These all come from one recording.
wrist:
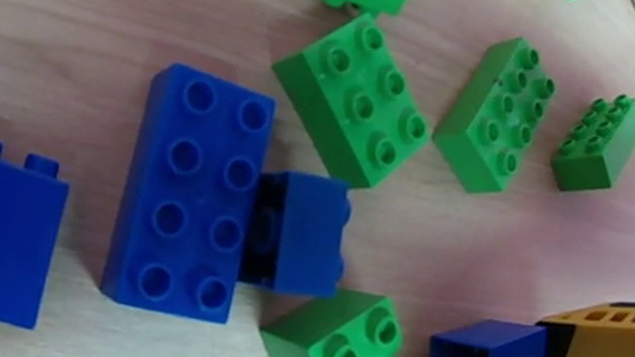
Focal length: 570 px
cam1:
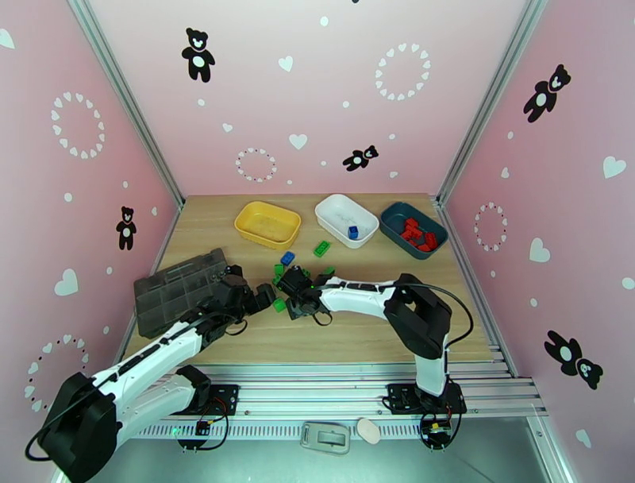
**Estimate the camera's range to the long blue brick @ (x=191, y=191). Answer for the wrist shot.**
5.7 inches

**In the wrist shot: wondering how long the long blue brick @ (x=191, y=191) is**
2.5 inches

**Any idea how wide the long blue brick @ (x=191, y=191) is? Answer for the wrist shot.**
1.3 inches

